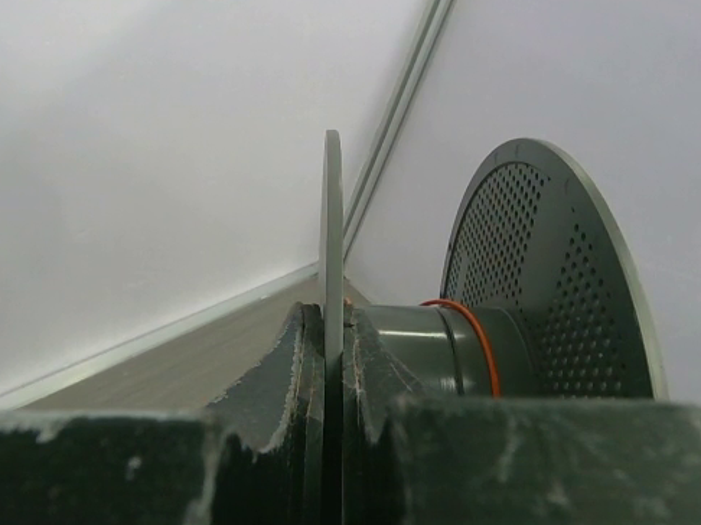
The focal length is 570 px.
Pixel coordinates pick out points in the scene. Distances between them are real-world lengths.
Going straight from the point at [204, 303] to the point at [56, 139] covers 0.42 m.
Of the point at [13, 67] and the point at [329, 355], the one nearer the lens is the point at [329, 355].
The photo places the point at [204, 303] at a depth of 0.91 m.
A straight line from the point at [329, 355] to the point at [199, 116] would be 0.60 m long.
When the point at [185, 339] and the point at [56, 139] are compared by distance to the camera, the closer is the point at [56, 139].
